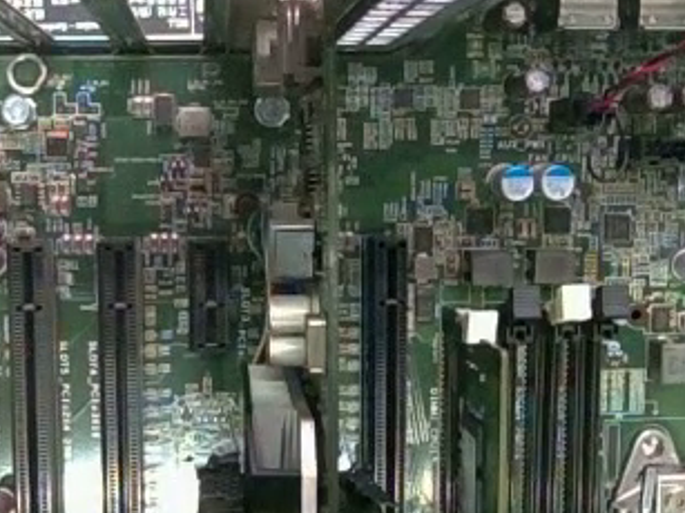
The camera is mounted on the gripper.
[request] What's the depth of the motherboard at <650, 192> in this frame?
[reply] 218 millimeters
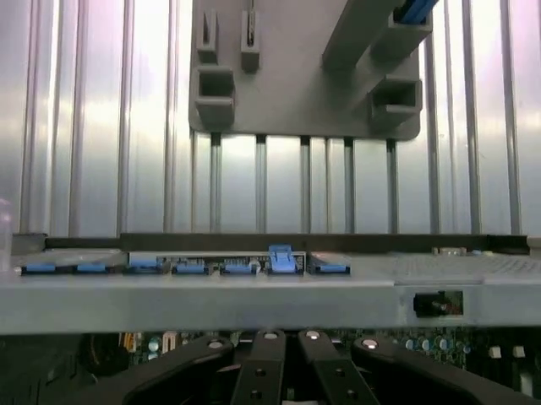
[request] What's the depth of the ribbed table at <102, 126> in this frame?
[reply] 283 millimeters
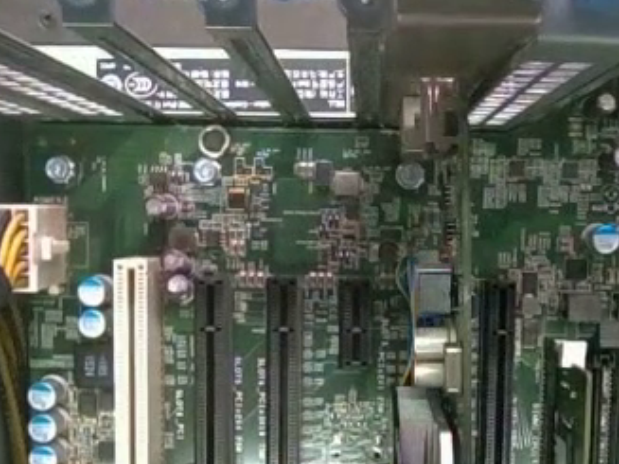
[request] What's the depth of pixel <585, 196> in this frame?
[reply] 210 millimeters
